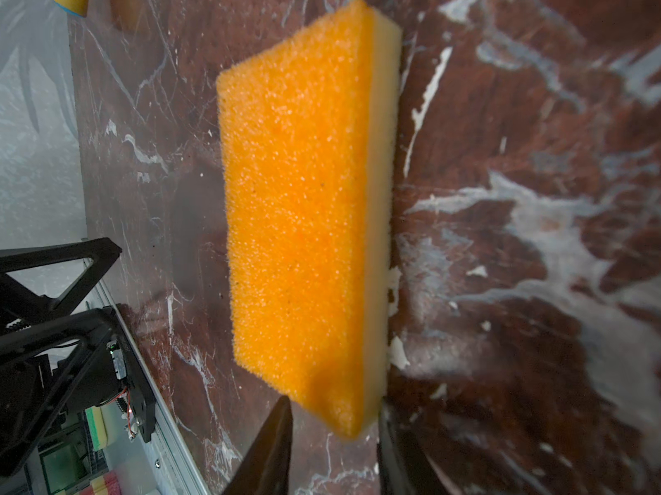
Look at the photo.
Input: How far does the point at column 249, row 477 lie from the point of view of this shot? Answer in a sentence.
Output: Seen from the camera, the point at column 249, row 477 lies at a depth of 62 mm.
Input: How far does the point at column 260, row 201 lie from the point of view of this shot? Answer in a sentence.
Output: Seen from the camera, the point at column 260, row 201 lies at a depth of 103 mm.
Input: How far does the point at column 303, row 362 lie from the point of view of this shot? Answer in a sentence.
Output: Seen from the camera, the point at column 303, row 362 lies at a depth of 96 mm.
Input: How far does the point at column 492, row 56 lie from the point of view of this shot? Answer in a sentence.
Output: Seen from the camera, the point at column 492, row 56 lies at a depth of 67 mm.
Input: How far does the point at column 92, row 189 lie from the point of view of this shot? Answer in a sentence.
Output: Seen from the camera, the point at column 92, row 189 lies at a depth of 420 mm.
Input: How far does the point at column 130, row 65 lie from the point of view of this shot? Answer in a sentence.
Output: Seen from the camera, the point at column 130, row 65 lies at a depth of 241 mm.
